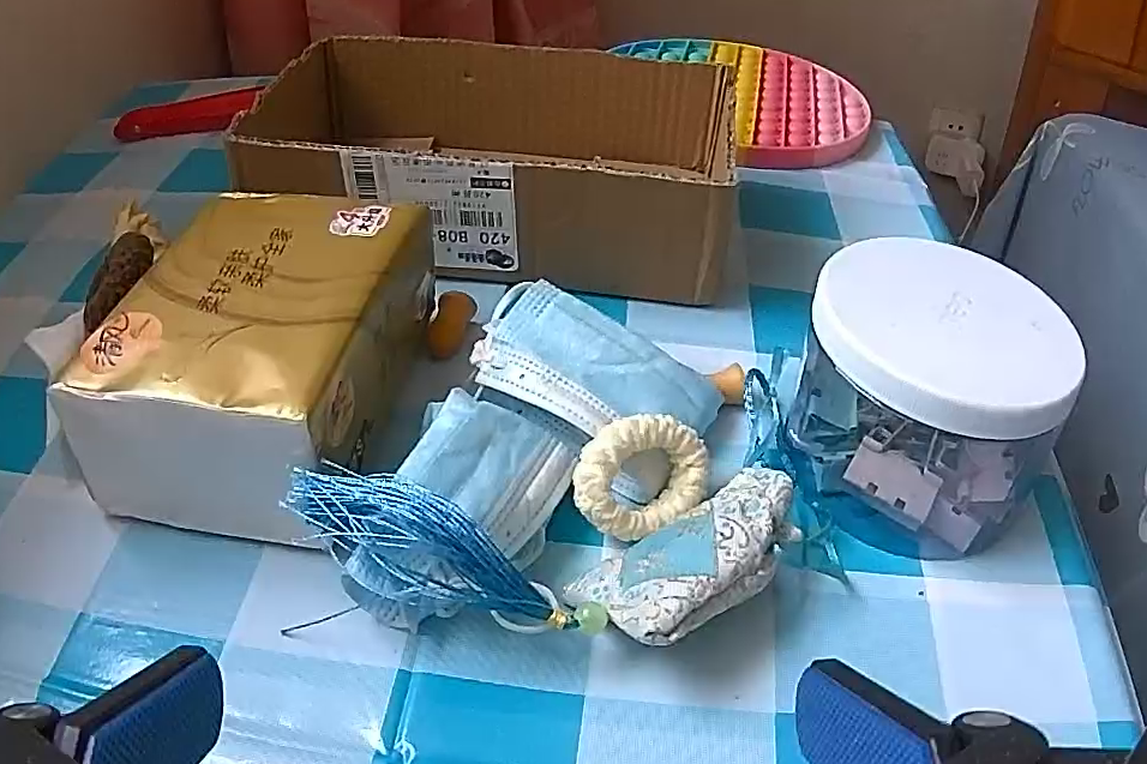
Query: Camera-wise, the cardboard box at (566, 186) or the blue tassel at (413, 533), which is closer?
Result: blue tassel
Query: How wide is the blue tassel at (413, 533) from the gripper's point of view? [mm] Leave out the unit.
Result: 30
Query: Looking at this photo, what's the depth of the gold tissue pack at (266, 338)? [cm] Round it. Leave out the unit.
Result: 28
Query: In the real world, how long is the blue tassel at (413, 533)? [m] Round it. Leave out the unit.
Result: 0.09
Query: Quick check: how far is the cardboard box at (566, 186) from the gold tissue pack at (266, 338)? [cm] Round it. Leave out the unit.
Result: 15
